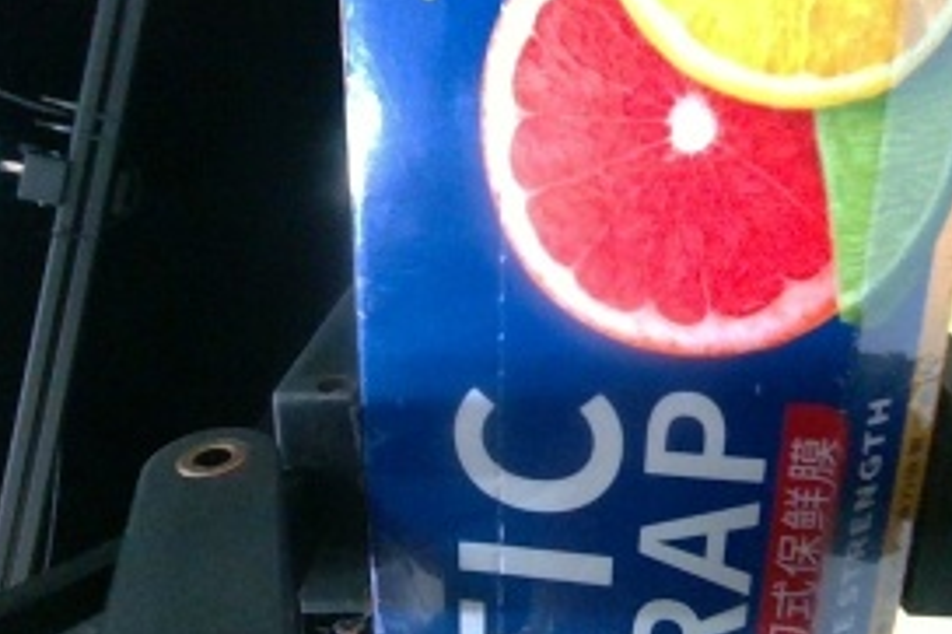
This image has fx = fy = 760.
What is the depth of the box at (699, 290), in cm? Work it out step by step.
Physical span ≈ 5.0 cm
Opposite edges: (358, 290), (950, 290)
Span in the image = 950 - 358 = 592 px
Distance = focal length * physical span / span in the image = 760 * 5.0 / 592 = 6.4 cm
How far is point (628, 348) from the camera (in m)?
0.065
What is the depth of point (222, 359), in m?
0.893
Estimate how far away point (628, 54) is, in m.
0.058
